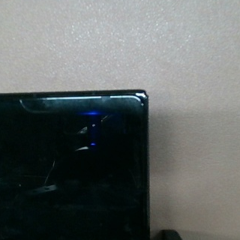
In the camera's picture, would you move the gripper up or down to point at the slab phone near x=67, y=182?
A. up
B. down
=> A
